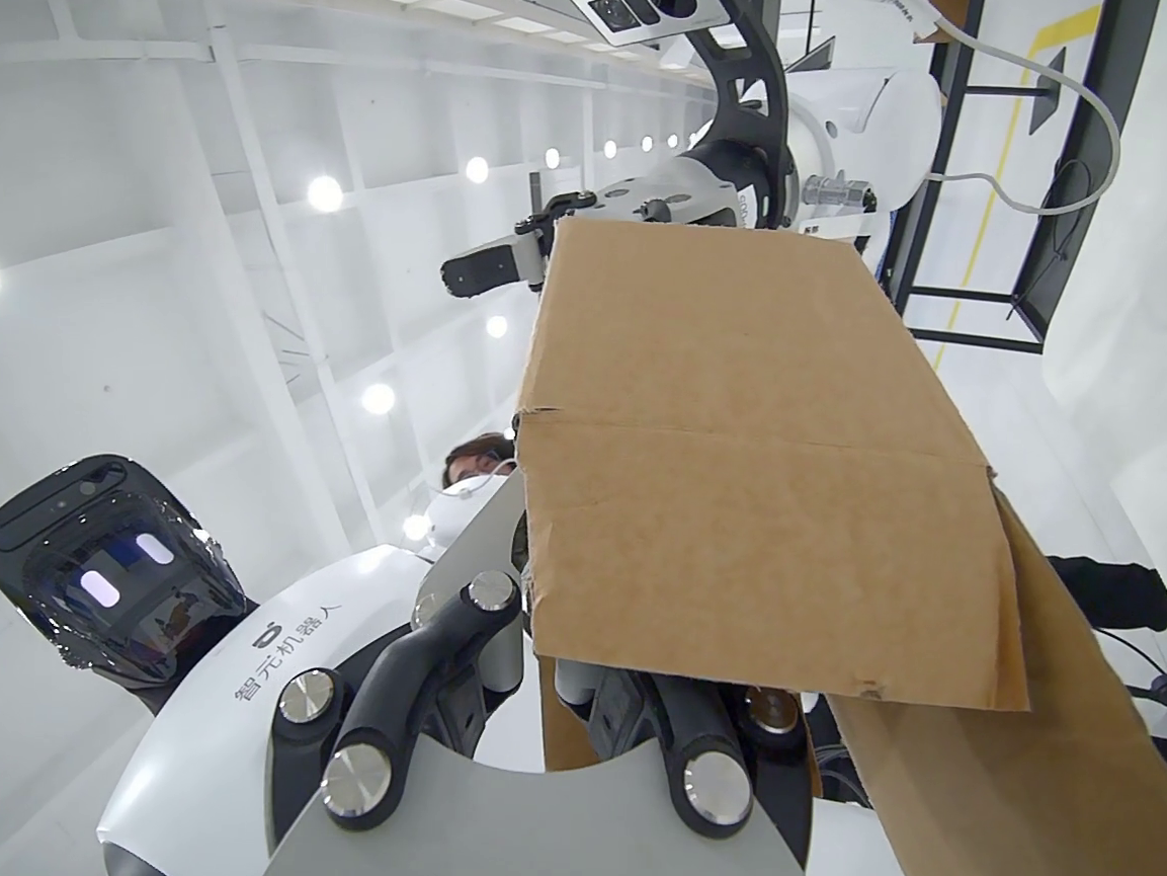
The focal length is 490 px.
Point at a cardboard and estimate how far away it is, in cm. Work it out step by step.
Position in the image: (759, 487)
Opposite edges: (518, 444), (988, 478)
Size in pixels = sqrt((988 - 518)^2 + (478 - 444)^2) = 471 px
Actual size ≈ 7.1 cm
Depth = focal length * actual size / size in pixels = 490 * 7.1 / 471 = 7.4 cm
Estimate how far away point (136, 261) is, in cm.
277.7
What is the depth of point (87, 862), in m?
3.172
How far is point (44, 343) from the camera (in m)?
2.541
